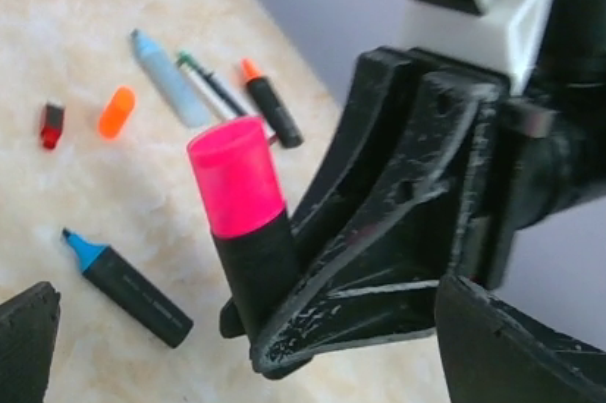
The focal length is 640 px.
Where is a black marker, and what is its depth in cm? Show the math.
Pixel: (113, 276)
Edge pixels: (61, 231), (185, 337)
Size in the image = √((185 - 61)² + (337 - 231)²) = 163 px
Actual size ≈ 10.0 cm
Distance = focal length × actual size / size in the image = 640 × 10.0 / 163 = 39.3 cm
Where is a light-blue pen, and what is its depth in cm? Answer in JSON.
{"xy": [165, 75], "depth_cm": 52.8}
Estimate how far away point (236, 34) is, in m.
0.650
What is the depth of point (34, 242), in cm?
38.5
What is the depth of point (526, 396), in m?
0.099
